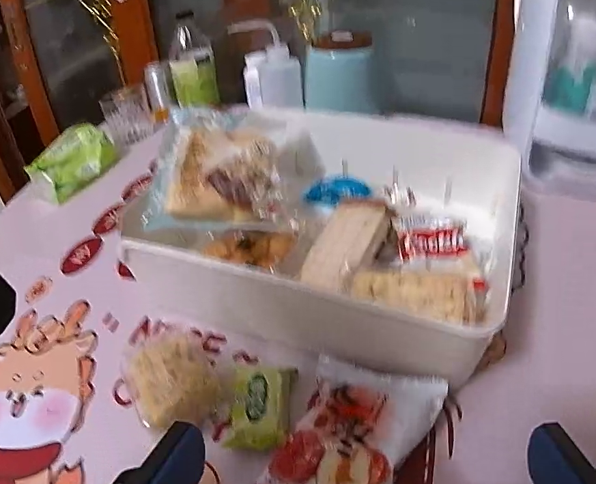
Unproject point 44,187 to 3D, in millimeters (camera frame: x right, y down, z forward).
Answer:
(-389, -96, 550)

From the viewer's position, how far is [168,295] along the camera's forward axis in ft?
1.11

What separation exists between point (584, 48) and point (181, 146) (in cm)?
42.3

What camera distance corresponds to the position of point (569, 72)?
1.194 ft

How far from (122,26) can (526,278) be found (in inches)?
31.17

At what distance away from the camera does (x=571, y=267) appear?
34.1 cm

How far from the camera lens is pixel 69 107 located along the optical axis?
3.054 feet

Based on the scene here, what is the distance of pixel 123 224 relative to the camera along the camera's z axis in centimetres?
33.8

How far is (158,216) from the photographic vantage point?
342 millimetres

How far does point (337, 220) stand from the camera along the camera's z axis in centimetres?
37.1

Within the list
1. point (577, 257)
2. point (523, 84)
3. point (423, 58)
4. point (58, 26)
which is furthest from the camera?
point (58, 26)

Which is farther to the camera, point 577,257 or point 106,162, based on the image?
point 106,162

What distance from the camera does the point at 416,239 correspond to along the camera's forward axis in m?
0.33

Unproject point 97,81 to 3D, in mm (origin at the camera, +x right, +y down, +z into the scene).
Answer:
(-478, -387, 852)

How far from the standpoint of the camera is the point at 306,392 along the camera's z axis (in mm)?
282

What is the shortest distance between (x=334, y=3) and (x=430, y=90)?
0.679 ft

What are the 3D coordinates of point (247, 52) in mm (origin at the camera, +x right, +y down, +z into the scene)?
(-97, -332, 678)

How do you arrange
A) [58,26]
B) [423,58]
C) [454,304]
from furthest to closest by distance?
1. [58,26]
2. [423,58]
3. [454,304]

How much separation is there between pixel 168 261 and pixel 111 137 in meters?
0.48

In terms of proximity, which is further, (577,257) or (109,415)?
(577,257)

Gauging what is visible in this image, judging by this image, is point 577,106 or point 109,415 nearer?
point 109,415

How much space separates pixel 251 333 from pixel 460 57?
1.671 ft

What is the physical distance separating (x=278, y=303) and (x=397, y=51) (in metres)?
0.49
